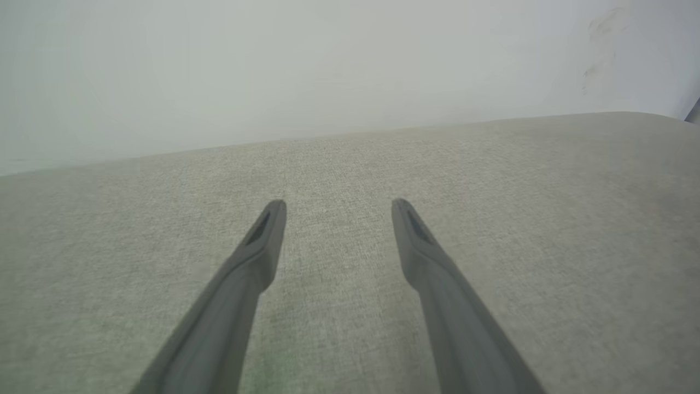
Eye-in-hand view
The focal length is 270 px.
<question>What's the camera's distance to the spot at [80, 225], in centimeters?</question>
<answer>18.3 cm.</answer>
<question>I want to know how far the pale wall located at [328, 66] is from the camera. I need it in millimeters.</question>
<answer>439 mm.</answer>
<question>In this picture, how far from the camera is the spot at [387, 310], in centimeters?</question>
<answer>12.8 cm.</answer>
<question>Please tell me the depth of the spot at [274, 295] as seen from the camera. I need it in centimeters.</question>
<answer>13.5 cm.</answer>
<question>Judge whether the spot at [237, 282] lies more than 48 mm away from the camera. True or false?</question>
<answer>True.</answer>
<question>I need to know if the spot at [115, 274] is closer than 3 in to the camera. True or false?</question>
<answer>False.</answer>
